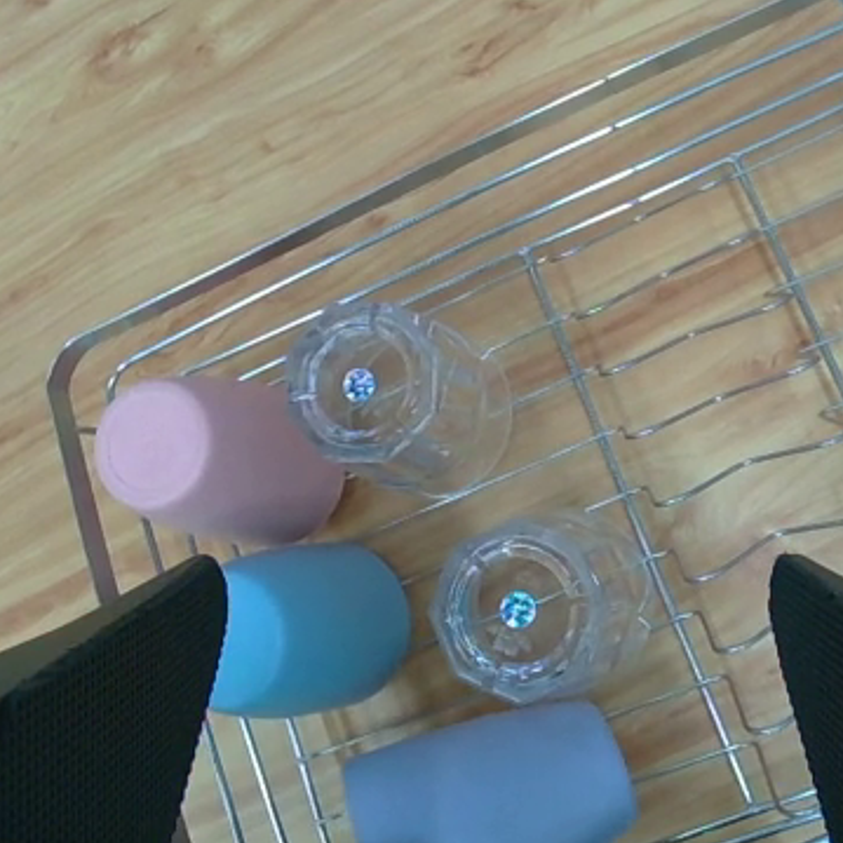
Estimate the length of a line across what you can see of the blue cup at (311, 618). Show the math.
Actual size: about 6.9 cm
Endpoints: (311, 545), (311, 712)
Apparent size = 712 - 545 = 167 px
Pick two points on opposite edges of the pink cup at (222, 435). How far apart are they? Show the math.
Actual size: about 6.8 cm
Endpoints: (212, 540), (228, 378)
Apparent size = sqrt((228 - 212)^2 + (540 - 378)^2) = 163 px
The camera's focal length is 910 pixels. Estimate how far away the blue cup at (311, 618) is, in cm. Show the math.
Distance = focal length * actual size / apparent size = 910 * 6.9 / 167 = 37.6 cm
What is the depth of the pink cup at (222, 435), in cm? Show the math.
Distance = focal length * actual size / apparent size = 910 * 6.8 / 163 = 38.0 cm
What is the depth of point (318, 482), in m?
0.416
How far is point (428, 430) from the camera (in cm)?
35.3
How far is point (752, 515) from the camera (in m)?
0.431
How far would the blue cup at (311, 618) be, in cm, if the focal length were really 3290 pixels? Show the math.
Distance = focal length * actual size / apparent size = 3290 * 6.9 / 167 = 135.9 cm
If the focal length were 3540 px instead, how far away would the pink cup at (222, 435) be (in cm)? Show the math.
Distance = focal length * actual size / apparent size = 3540 * 6.8 / 163 = 147.7 cm
